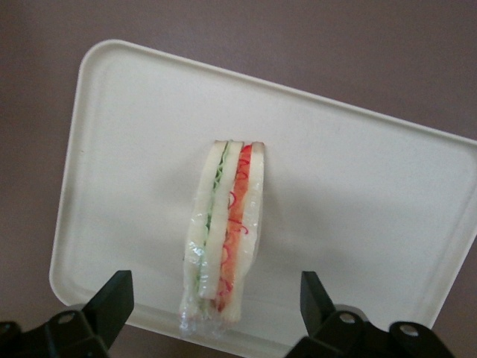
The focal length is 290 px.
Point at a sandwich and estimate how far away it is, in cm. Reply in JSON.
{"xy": [223, 234], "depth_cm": 21.1}
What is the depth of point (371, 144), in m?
0.255
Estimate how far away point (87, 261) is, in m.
0.293
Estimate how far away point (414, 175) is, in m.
0.257
